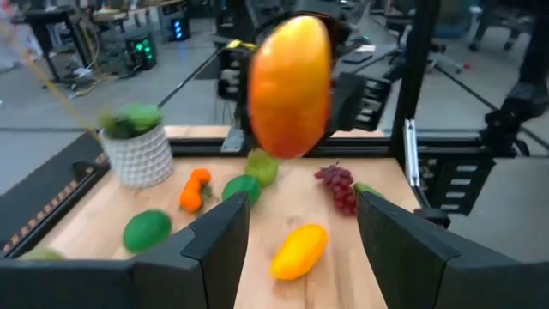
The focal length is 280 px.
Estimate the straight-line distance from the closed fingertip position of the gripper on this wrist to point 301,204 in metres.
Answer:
0.463

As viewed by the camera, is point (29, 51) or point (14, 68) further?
point (14, 68)

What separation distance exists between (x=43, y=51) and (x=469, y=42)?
6888 millimetres

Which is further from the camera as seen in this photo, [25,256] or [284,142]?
[25,256]

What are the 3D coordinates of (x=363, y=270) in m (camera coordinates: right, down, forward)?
(0.136, 0.177, 0.433)

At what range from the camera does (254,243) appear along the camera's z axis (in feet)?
1.600

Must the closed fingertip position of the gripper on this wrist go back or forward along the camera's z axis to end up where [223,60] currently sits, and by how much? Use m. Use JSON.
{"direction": "forward", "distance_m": 0.185}

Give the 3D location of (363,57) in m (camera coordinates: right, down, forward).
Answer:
(0.379, -0.439, 1.213)

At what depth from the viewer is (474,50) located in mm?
4849

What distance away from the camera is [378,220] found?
86 millimetres

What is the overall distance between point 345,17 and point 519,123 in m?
0.590

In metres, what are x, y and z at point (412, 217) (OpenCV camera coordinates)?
(0.039, 0.017, 0.080)

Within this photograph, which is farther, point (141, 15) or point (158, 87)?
point (141, 15)

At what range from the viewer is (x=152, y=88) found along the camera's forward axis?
378.9 centimetres

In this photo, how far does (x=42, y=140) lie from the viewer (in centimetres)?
268.7

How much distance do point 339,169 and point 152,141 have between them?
403 mm

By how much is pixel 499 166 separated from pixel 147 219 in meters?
2.400

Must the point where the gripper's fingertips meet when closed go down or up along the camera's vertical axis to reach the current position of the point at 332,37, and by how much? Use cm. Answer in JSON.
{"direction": "up", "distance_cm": 14.2}

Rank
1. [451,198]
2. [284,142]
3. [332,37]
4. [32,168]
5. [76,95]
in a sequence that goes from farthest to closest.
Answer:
[76,95], [32,168], [451,198], [332,37], [284,142]

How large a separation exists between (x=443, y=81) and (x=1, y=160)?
4.880 m

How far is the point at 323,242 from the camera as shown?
43.9 centimetres

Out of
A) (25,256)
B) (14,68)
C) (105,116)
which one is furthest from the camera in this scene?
(14,68)

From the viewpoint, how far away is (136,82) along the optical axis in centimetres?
406.7

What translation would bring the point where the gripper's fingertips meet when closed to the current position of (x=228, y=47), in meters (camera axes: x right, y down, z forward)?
(-0.060, -0.133, 0.179)

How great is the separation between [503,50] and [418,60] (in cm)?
581.2

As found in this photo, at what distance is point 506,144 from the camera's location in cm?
65.1

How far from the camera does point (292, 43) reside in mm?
173
